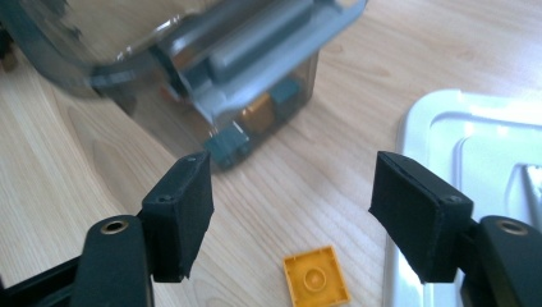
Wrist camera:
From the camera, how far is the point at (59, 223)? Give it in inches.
About 8.4in.
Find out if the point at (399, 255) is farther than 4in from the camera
Yes.
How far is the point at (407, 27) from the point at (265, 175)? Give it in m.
About 0.202m.
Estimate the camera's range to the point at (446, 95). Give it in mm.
About 209mm.
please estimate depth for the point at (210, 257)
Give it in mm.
About 186mm.
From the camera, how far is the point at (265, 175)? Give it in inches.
About 8.3in.
